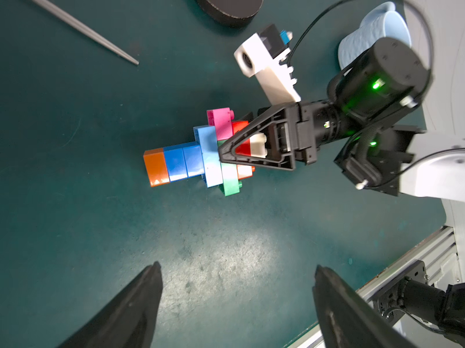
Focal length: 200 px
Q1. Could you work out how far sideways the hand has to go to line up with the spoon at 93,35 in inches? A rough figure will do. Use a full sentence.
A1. Measured sideways from the fingers, the position of the spoon at 93,35 is 6 in left.

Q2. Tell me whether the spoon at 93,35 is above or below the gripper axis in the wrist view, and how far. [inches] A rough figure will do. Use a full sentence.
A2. In the end effector frame, the vertical misalignment between the approach axis and the spoon at 93,35 is 5 in up.

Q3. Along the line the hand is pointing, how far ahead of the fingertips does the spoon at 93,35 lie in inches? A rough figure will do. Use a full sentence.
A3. The forward offset of the spoon at 93,35 from the gripper's fingertips along the approach axis is 7 in.

